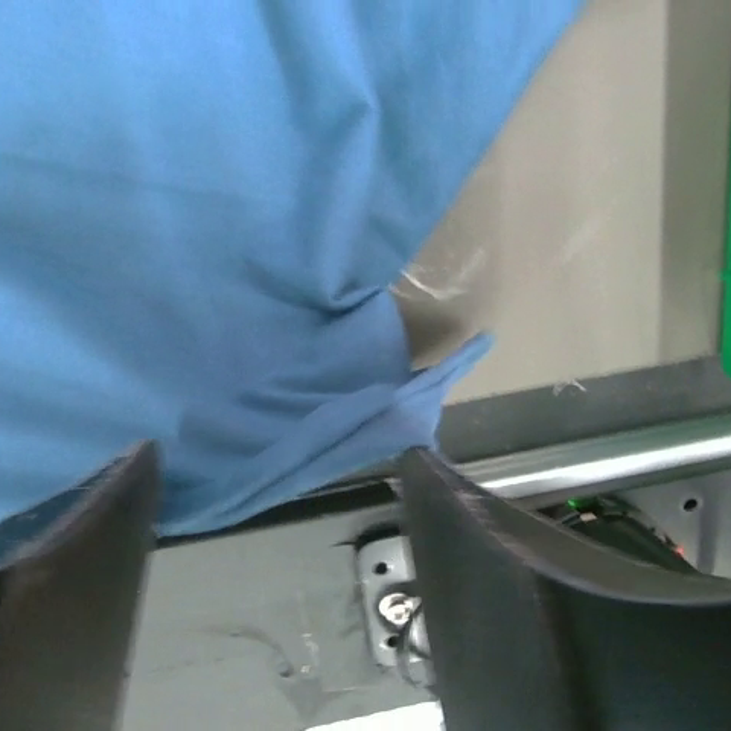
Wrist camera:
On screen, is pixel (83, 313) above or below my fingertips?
Above
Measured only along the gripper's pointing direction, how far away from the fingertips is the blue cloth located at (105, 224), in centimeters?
10 centimeters
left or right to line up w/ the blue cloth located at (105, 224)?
Left
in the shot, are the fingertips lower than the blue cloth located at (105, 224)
Yes
